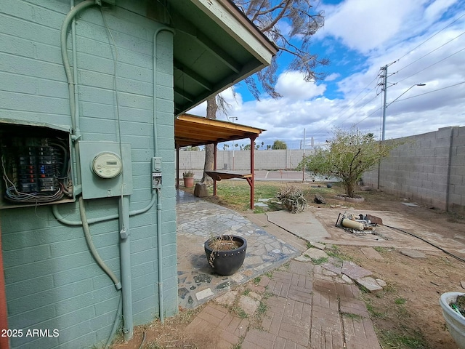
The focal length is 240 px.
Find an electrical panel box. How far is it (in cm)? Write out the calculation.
Location: (105, 169)
Edges: (96, 142), (113, 195)
Size in the image = √((113 − 96)² + (195 − 142)²) = 56 px
Real size ≈ 39.0 cm
Depth = focal length × real size / size in the image = 240 × 39.0 / 56 = 167.1 cm
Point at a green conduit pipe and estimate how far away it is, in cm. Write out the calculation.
Location: (159, 191)
Edges: (157, 30), (161, 322)
Size in the image = √((161 − 157)² + (322 − 30)²) = 292 px
Real size ≈ 231.7 cm
Depth = focal length × real size / size in the image = 240 × 231.7 / 292 = 190.4 cm
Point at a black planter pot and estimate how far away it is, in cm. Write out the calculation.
Location: (226, 257)
Edges: (209, 264), (246, 246)
Size in the image = √((246 − 209)² + (264 − 246)²) = 41 px
Real size ≈ 41.9 cm
Depth = focal length × real size / size in the image = 240 × 41.9 / 41 = 245.3 cm
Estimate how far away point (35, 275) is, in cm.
151.3
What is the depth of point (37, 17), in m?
1.46
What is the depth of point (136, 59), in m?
1.74
